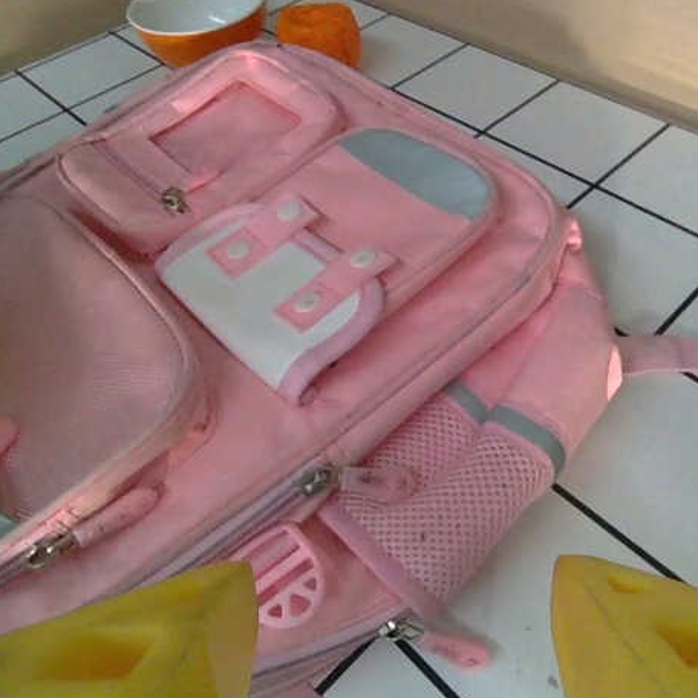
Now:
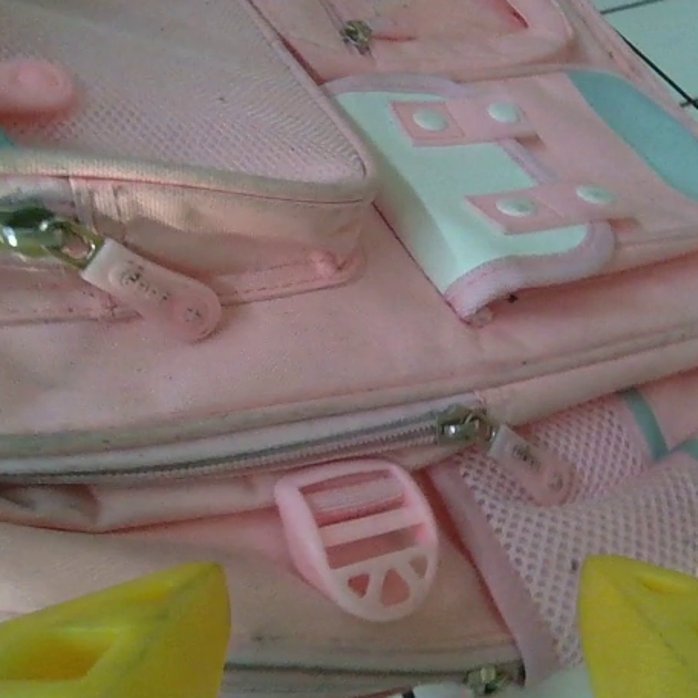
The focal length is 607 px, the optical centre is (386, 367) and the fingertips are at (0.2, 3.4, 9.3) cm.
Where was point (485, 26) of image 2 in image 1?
[270, 134]
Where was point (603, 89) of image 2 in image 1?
[371, 144]
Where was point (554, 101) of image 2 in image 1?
[334, 174]
